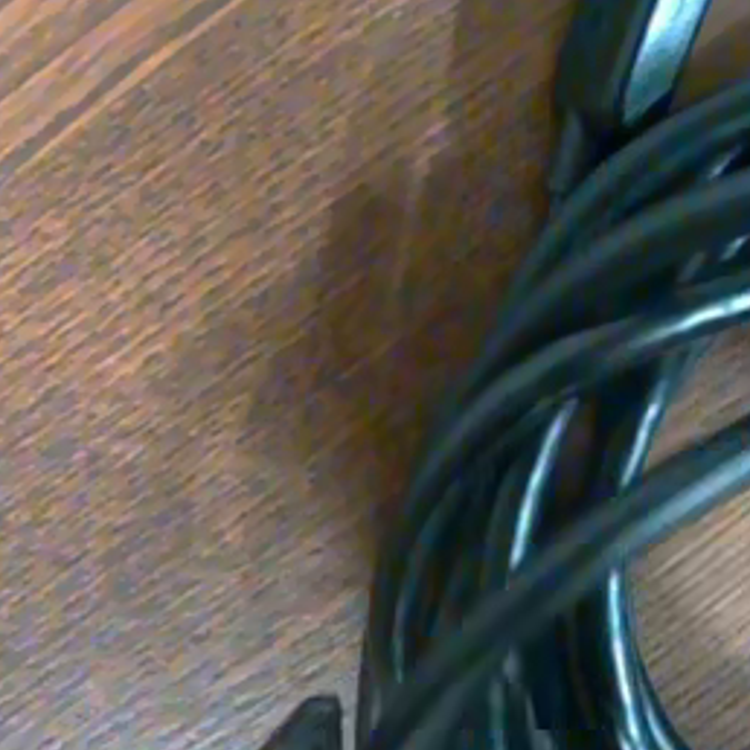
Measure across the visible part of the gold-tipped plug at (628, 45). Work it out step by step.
Actual size ≈ 1.2 cm
Edge pixels: (572, 23), (680, 66)
Size in pixels = √((680 - 572)² + (66 - 23)²) = 116 px
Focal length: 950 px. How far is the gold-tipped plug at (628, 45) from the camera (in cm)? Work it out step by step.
Distance = focal length · actual size / size in pixels = 950 · 1.2 / 116 = 9.8 cm
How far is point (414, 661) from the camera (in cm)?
10.2
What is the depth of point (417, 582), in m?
0.099
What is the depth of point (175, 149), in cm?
10.5
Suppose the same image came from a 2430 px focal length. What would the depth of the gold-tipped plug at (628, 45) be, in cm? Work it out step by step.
Distance = focal length · actual size / size in pixels = 2430 · 1.2 / 116 = 25.1 cm
